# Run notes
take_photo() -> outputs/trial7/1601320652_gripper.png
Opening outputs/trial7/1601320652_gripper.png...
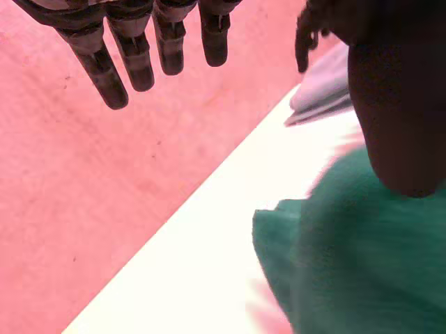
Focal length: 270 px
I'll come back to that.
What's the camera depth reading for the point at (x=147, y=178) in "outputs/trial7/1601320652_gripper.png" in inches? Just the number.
28.7

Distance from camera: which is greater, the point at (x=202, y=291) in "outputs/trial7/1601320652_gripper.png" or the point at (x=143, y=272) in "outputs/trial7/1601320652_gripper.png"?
point at (x=143, y=272) in "outputs/trial7/1601320652_gripper.png"

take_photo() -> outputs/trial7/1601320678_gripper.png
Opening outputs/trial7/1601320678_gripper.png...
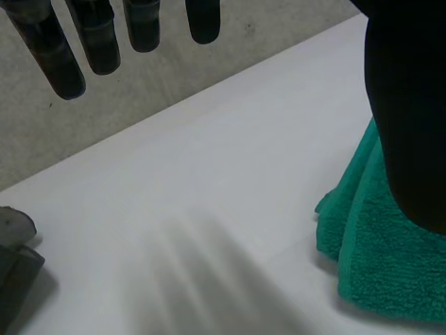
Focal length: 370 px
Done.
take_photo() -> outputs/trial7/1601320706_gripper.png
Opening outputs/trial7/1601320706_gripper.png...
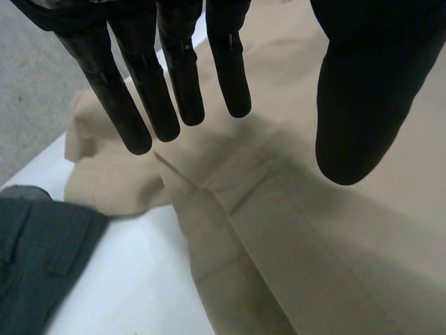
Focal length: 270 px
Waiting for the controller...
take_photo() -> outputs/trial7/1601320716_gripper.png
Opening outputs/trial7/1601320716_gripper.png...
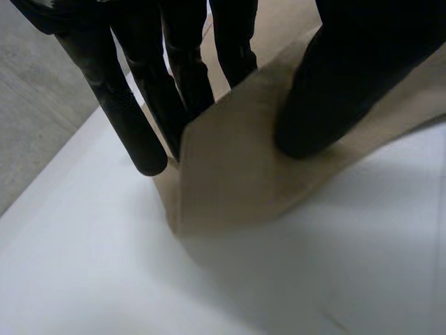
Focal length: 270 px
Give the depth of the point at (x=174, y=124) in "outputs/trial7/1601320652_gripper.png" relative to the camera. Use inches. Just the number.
30.2

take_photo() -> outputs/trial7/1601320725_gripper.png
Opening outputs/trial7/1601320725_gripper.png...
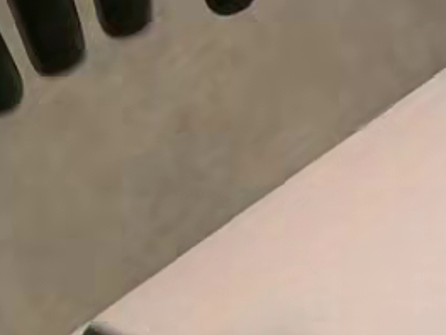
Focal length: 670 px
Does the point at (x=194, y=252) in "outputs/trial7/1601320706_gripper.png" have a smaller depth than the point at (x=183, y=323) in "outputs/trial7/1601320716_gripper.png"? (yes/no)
No

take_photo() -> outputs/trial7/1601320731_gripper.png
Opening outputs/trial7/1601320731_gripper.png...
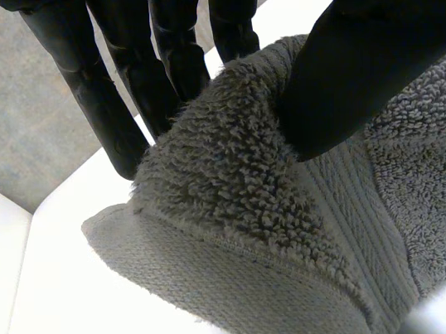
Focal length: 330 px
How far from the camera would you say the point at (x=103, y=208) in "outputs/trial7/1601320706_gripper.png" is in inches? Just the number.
9.5

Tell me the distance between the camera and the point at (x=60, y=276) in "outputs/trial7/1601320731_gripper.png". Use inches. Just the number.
17.2

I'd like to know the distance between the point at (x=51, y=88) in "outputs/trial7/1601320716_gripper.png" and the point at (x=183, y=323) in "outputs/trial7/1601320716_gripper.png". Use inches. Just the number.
20.5

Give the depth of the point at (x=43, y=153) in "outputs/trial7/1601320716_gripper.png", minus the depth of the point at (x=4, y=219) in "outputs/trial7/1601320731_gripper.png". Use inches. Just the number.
-5.8

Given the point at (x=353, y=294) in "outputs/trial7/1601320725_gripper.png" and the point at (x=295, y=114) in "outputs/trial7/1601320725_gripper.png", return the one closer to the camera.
point at (x=353, y=294) in "outputs/trial7/1601320725_gripper.png"

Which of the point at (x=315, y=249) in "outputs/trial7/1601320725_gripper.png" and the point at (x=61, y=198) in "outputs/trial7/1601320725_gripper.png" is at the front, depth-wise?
point at (x=315, y=249) in "outputs/trial7/1601320725_gripper.png"

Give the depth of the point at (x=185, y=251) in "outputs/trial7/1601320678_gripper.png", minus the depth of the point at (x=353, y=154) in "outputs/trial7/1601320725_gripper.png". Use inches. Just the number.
-11.3

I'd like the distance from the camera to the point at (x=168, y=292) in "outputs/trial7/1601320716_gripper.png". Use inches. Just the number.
4.8

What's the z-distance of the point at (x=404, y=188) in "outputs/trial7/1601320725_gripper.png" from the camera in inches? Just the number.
18.7

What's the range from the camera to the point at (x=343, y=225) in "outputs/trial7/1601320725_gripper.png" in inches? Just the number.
18.8

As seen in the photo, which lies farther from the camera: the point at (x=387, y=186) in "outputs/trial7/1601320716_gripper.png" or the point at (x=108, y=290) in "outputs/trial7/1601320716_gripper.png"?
point at (x=108, y=290) in "outputs/trial7/1601320716_gripper.png"

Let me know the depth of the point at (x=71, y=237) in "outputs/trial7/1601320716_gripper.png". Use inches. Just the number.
8.5

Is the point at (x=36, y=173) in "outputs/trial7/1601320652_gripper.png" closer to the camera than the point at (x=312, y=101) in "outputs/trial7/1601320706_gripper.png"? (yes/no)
No

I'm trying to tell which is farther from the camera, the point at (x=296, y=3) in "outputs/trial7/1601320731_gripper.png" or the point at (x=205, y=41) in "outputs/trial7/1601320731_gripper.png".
point at (x=205, y=41) in "outputs/trial7/1601320731_gripper.png"

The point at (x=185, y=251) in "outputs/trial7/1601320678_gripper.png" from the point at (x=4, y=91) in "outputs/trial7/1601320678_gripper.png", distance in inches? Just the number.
20.7

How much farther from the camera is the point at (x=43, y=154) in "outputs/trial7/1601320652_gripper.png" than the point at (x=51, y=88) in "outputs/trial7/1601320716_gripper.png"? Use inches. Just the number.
5.4

